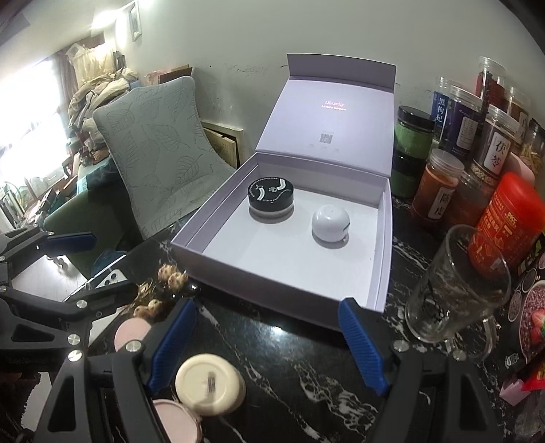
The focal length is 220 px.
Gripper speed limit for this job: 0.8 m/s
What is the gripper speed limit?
0.8 m/s
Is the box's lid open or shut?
The box's lid is open.
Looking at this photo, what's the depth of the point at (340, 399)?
Roughly 15.3 cm.
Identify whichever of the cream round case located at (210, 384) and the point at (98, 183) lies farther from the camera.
The point at (98, 183).
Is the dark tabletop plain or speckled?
Speckled
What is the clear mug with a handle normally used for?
It is normally used for drinking.
